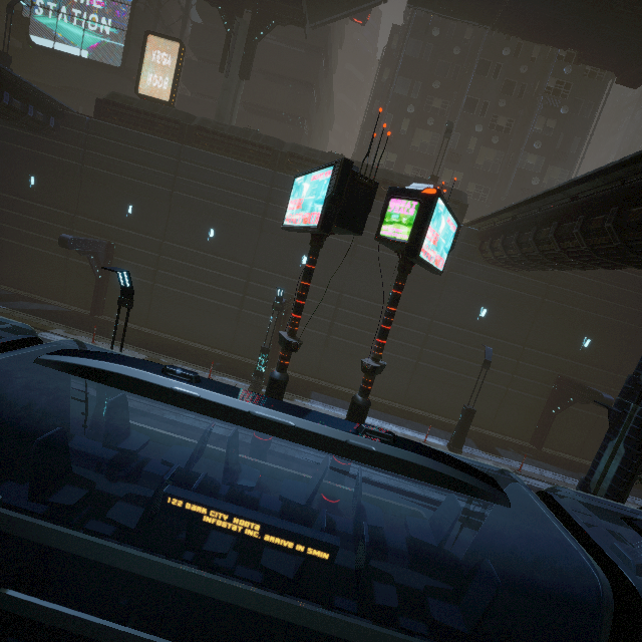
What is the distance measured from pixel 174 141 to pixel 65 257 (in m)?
10.5

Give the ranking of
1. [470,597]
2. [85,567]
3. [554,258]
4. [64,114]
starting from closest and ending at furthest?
[470,597], [85,567], [554,258], [64,114]

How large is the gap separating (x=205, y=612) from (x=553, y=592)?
5027mm

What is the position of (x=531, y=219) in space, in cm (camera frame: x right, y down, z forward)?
(898, -435, 1371)

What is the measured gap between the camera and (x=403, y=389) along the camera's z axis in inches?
836

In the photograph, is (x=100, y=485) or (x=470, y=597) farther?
(x=100, y=485)

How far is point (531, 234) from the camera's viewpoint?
13562 millimetres

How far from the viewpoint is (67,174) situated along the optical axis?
2044 cm

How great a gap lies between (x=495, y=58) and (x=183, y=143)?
26.3 m

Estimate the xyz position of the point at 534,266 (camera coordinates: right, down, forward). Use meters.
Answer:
(10.81, -2.77, 16.28)

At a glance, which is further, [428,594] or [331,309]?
[331,309]

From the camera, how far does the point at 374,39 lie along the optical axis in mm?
70188

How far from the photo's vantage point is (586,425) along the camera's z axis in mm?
20812

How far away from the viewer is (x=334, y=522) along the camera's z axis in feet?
17.1

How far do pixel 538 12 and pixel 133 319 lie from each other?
32744 millimetres

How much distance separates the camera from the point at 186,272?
20.8 m

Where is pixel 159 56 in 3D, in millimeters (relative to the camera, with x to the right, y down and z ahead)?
(-16426, -26968, 32750)

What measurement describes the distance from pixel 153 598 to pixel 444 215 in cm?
930

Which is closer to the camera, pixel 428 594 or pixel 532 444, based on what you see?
pixel 428 594

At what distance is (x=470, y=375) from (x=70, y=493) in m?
21.1

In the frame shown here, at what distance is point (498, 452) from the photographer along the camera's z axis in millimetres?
18047

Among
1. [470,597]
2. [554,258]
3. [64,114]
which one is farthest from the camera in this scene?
[64,114]

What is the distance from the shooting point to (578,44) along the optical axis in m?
21.6
